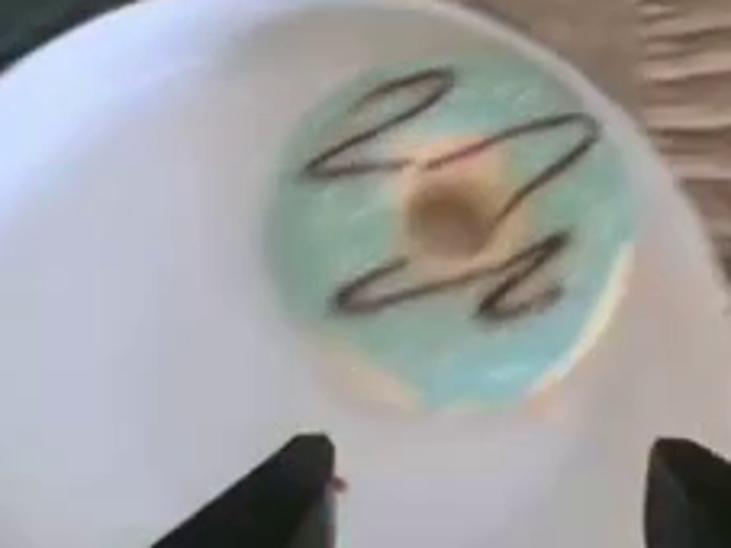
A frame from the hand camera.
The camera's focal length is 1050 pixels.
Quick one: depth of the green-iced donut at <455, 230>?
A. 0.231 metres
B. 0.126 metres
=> A
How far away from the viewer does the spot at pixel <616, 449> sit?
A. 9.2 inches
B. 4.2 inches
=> A
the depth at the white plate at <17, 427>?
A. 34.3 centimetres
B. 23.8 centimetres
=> B
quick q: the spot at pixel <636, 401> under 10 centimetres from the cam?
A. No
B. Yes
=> A
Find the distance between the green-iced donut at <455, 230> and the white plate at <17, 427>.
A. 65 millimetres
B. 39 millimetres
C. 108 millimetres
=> C
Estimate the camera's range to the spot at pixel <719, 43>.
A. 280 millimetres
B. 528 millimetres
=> A
